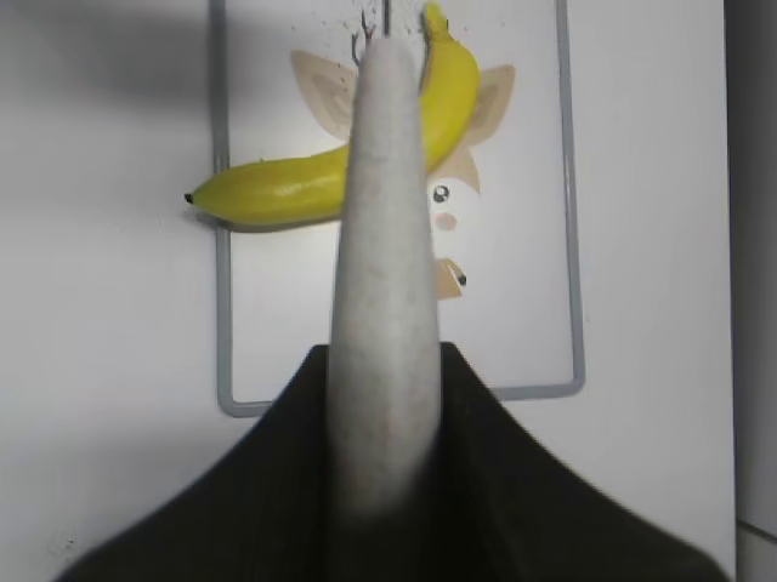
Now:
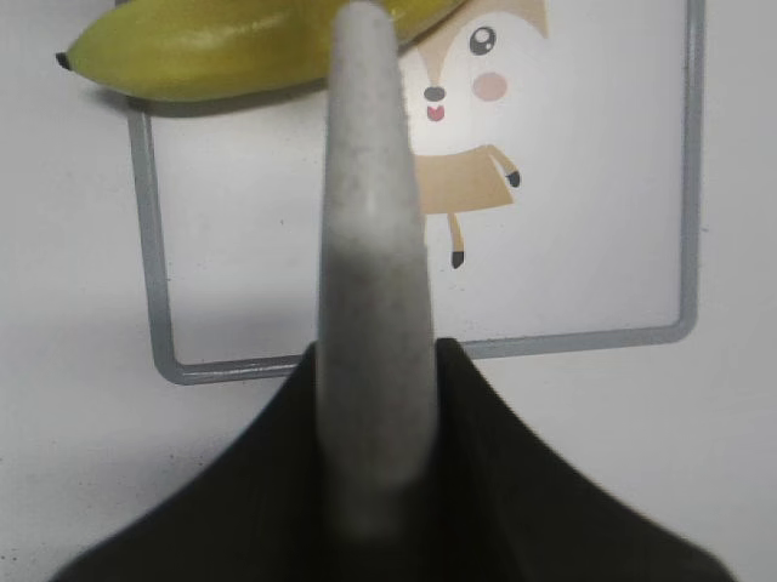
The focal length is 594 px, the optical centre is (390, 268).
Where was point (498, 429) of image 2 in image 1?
on the gripper
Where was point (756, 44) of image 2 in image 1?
[611, 203]
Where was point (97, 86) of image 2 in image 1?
[196, 212]
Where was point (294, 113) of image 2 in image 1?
[323, 233]
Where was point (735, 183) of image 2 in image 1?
[603, 289]
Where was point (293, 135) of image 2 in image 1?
[321, 247]
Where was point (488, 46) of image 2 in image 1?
[444, 197]
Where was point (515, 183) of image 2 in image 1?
[463, 283]
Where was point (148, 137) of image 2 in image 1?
[228, 245]
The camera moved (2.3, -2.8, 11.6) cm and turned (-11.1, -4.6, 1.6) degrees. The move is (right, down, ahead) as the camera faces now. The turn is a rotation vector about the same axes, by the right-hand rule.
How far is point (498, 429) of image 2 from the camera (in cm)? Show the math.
In image 1: it moves with the camera, so can't triangulate
Estimated depth ≈ 8.6 cm
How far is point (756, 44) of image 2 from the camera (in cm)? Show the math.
In image 1: (611, 203)
Lens distortion: small
Corrected for the turn = (611, 203) rotated by (11.1, 4.6, -1.6) degrees = (675, 70)
Shift in x = 675 − 756 = -81 px
Pixels from centre = 675 − 390 = 285 px
Depth = (focal length × move right − pixels from centre × move ahead) / shift = (594 × 2.3 − 285 × 11.6) / (-81) = (1366.2 − 3306) / (-81) = -1939.8 / (-81) = 23.9 cm
